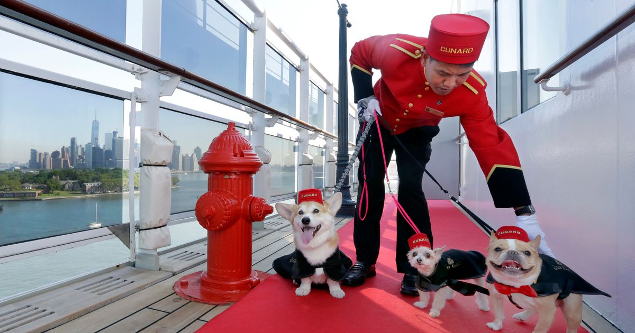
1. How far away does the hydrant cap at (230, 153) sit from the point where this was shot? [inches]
74.5 inches
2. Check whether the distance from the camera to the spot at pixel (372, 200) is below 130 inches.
yep
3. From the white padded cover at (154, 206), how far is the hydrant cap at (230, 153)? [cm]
51.1 centimeters
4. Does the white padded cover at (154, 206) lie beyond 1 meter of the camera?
yep
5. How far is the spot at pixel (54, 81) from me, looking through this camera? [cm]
181.8 centimeters
